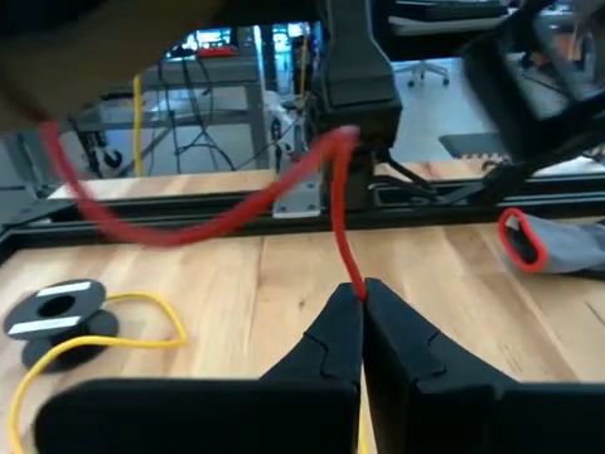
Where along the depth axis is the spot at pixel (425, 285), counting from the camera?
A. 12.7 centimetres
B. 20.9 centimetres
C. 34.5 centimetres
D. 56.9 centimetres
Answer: C
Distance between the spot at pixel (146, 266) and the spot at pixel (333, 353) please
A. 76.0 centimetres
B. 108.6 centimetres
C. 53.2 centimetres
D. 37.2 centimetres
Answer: D
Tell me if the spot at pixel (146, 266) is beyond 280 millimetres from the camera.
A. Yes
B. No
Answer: A
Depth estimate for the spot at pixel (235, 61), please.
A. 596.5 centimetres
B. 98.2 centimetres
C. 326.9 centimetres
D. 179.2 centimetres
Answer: D
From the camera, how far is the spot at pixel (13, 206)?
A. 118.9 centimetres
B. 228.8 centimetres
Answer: B
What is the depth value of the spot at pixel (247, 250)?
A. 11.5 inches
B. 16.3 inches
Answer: B
